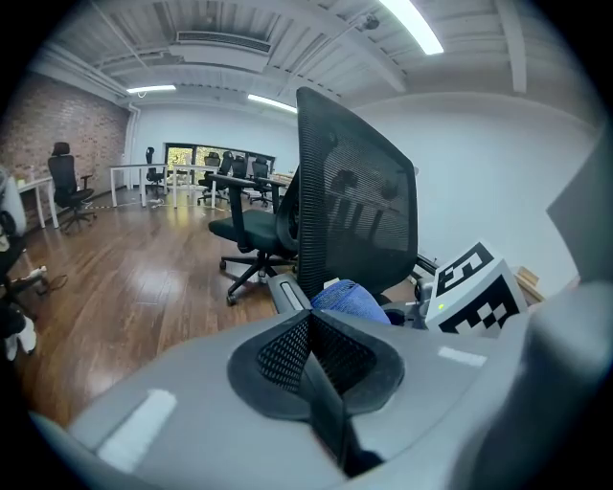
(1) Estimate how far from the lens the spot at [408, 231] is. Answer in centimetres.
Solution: It's about 40.8 centimetres away.
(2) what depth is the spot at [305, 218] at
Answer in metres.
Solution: That's 0.197 metres.
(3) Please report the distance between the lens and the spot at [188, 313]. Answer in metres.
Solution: Roughly 0.648 metres from the viewpoint.
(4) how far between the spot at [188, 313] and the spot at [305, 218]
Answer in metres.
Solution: ~0.939 metres
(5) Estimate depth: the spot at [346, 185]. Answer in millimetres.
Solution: The spot at [346, 185] sits about 241 millimetres away.
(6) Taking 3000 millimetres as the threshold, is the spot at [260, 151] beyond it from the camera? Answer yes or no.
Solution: Yes.
